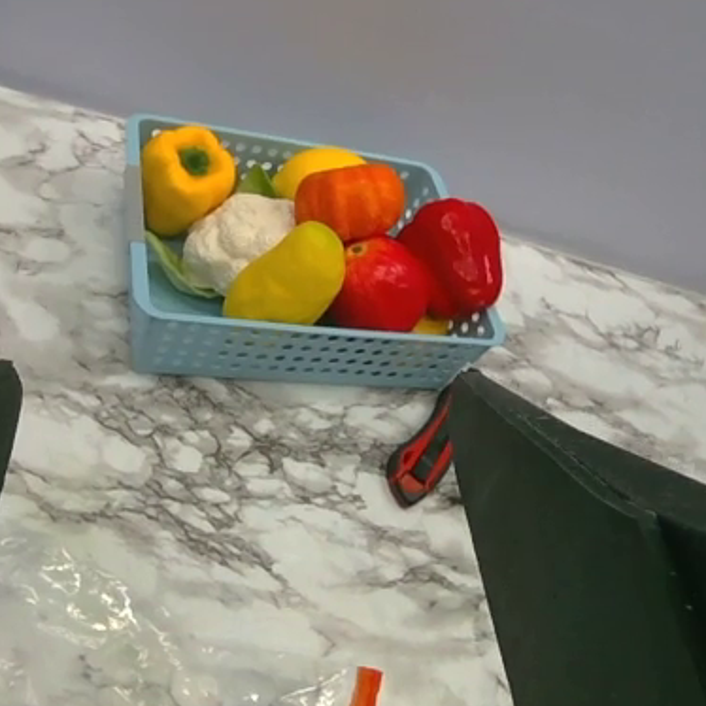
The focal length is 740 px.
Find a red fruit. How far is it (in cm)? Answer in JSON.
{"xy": [386, 289], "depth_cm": 54.1}
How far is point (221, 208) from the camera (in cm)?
58.7
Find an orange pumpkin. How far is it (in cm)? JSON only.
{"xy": [359, 202], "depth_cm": 54.3}
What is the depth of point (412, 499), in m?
0.548
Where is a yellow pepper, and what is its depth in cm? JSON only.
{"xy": [187, 170], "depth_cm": 59.2}
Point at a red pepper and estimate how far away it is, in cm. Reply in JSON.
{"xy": [452, 233], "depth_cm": 57.3}
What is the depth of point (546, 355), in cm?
71.3
